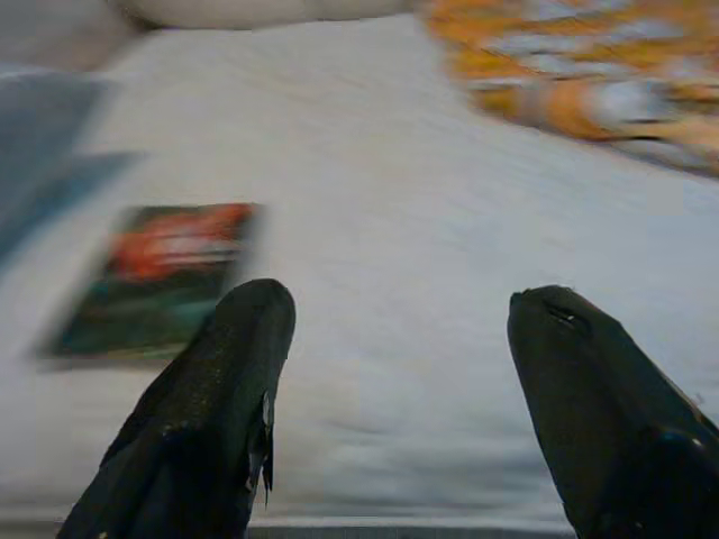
The depth of the surface at (533, 294) is 3.7 in.
The depth of the surface at (616, 28) is 37.1 in.
The depth of the surface at (219, 247) is 18.0 in.
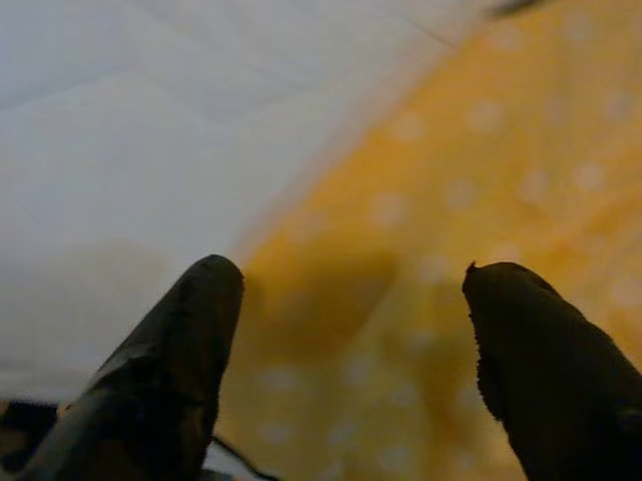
The depth of the surface at (118, 130) is 5.1 in.
The depth of the surface at (309, 239) is 5.4 in.
The depth of the surface at (185, 302) is 3.0 in.
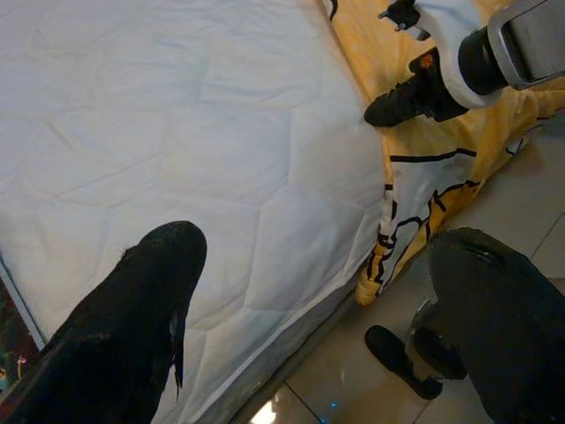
The depth of the surface at (318, 115) is 14.4 in.
The depth of the surface at (507, 271) is 2.9 in.
The depth of the surface at (417, 181) is 15.6 in.
